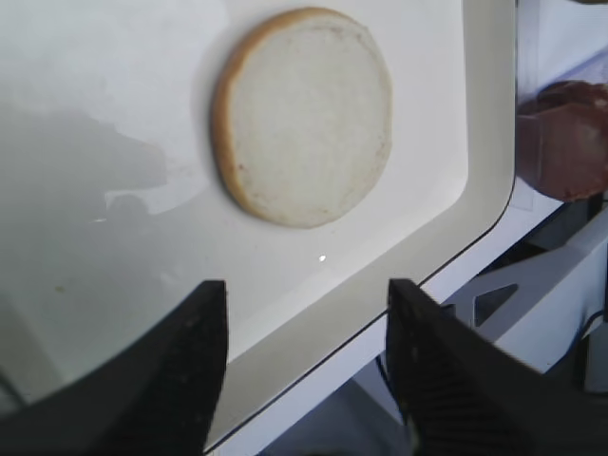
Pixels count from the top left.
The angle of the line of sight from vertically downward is 44°.
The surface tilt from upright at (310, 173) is 87°.
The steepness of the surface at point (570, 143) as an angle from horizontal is 89°.
